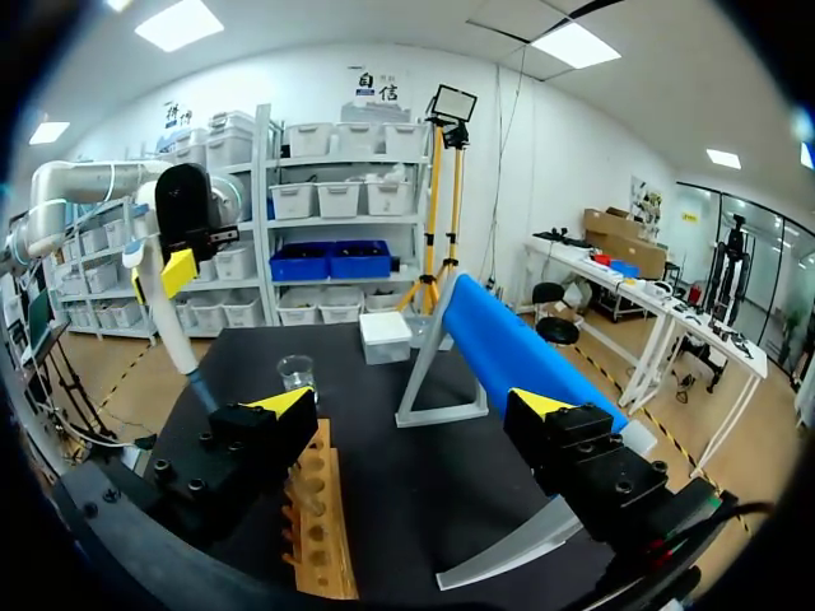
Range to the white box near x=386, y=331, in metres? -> 0.594 m.
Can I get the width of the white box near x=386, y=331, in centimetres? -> 10.6 cm.
